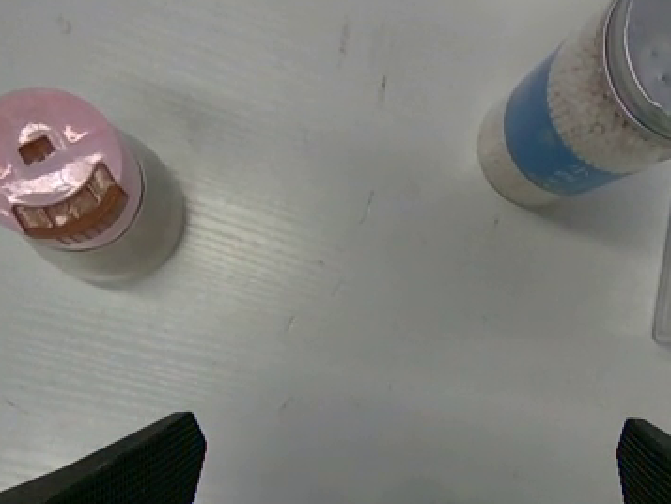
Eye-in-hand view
[INFO] gripper advance to level with the pink-capped bottle seen at [72, 189]: 96 millimetres
[INFO] side offset the pink-capped bottle seen at [72, 189]: 106 millimetres to the left
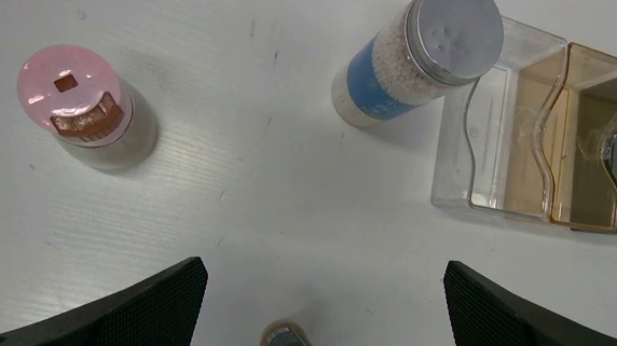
[INFO] gripper advance to level with the pink-capped bottle seen at [77, 106]: 92 millimetres
[INFO] side offset the pink-capped bottle seen at [77, 106]: 126 millimetres to the left
